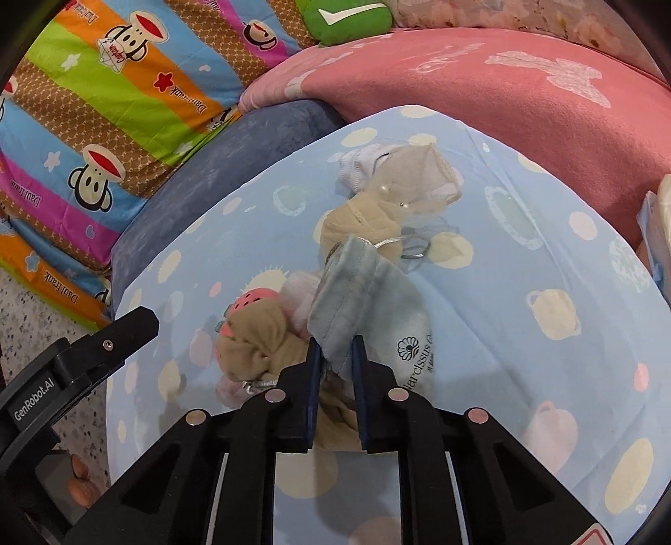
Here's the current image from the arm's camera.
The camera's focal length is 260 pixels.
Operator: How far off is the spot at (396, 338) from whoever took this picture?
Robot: 12.8 cm
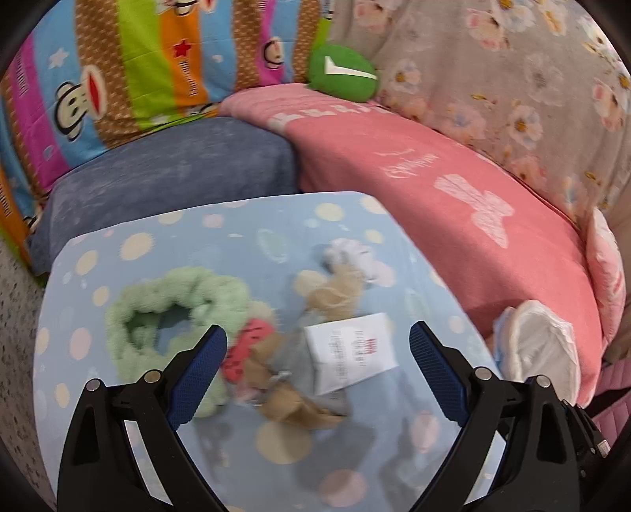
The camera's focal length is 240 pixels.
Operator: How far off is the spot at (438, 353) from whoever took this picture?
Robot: 8.4 cm
